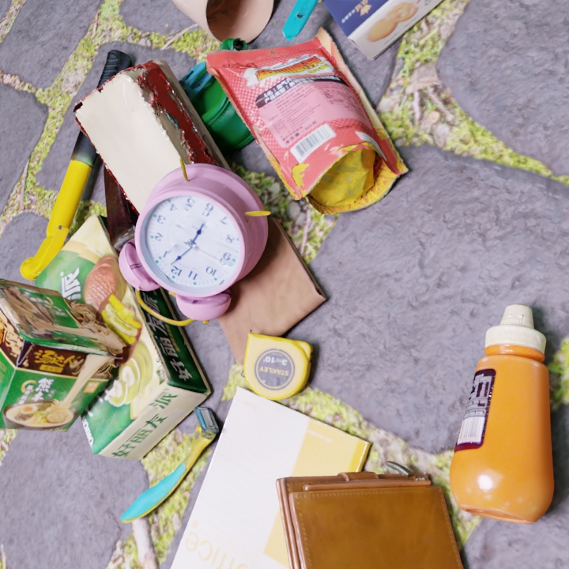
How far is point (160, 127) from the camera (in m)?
0.656
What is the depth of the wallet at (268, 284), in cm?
68.2
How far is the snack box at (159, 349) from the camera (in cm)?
74.5
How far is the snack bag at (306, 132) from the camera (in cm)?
66.7
